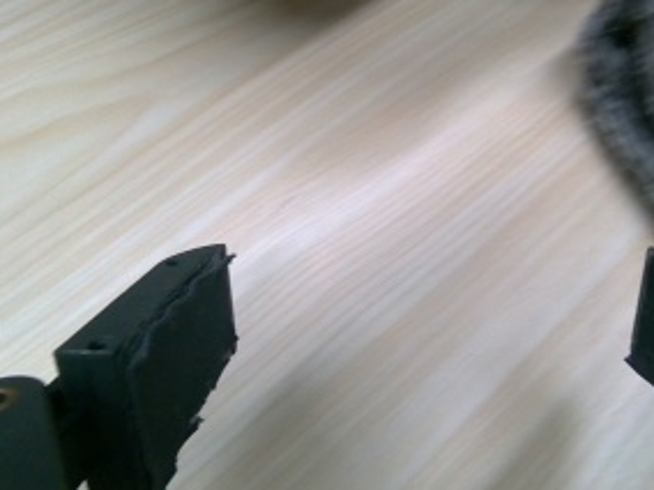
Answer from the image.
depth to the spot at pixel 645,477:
4.0 inches
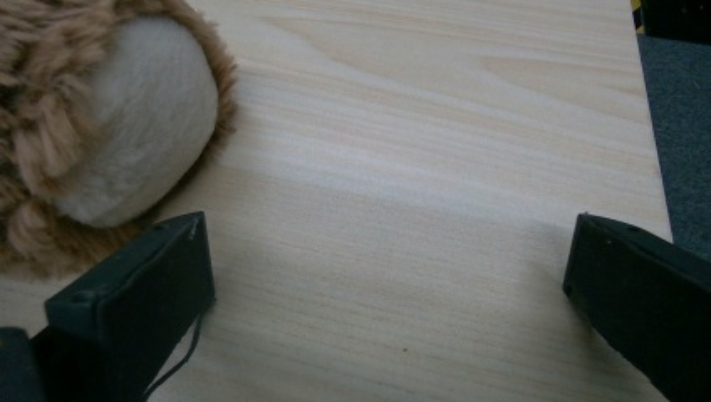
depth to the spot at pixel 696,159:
34.1 inches
